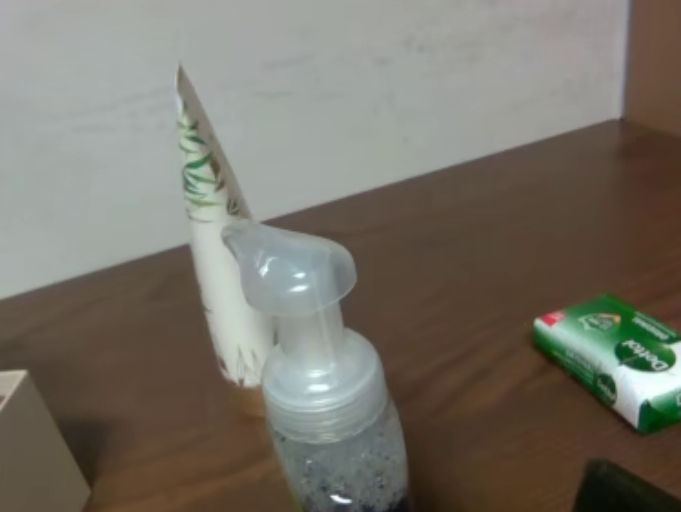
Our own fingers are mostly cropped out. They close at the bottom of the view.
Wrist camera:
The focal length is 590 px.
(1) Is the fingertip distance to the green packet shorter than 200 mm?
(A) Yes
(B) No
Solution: B
